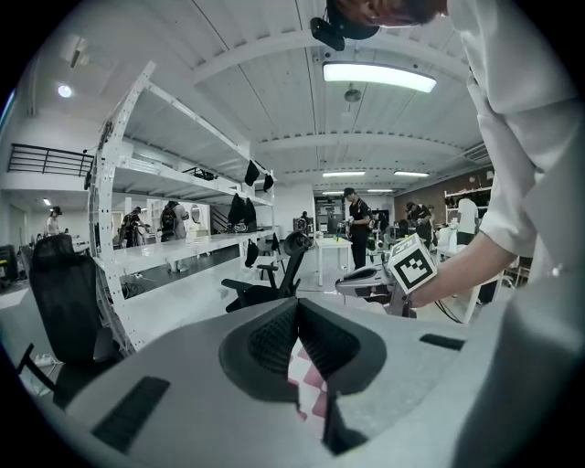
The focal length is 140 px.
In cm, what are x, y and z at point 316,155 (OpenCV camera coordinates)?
(59.6, -193.3, 324.2)

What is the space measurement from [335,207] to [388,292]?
4.522 m

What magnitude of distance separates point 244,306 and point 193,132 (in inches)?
52.26

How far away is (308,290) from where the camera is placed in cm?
218.6

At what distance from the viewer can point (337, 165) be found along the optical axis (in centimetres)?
388.0

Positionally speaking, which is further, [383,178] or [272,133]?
[383,178]

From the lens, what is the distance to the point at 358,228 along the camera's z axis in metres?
2.316

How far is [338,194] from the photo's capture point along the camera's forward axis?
4395 mm

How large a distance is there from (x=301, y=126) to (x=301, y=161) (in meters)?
1.474

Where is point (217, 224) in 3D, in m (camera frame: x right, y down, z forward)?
(-2.393, -0.212, 3.991)

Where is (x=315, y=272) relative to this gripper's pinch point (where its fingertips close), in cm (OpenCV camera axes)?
(48.6, 87.0, 283.0)

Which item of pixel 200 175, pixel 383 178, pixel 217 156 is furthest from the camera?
pixel 200 175

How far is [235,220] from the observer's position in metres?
1.130

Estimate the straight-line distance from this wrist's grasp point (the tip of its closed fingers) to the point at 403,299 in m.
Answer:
0.232

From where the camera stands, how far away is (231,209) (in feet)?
3.511

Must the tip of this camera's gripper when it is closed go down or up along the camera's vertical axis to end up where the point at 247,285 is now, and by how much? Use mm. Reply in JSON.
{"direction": "down", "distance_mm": 331}

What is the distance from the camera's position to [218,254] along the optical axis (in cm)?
374.8

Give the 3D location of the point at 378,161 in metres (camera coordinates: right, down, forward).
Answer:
(2.454, -2.011, 3.336)

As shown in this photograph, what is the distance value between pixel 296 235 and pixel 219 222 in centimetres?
387.1

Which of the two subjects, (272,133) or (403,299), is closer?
(403,299)

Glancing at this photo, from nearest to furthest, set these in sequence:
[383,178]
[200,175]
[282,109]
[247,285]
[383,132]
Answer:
[247,285]
[282,109]
[383,132]
[383,178]
[200,175]

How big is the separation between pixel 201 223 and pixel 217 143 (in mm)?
3238

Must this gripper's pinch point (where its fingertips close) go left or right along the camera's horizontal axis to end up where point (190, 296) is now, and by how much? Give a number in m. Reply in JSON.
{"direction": "left", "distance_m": 0.745}

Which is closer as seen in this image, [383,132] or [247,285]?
[247,285]

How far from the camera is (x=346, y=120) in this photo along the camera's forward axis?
185.9 centimetres

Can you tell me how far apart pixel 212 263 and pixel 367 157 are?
4823 millimetres

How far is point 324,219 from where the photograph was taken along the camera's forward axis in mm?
4610
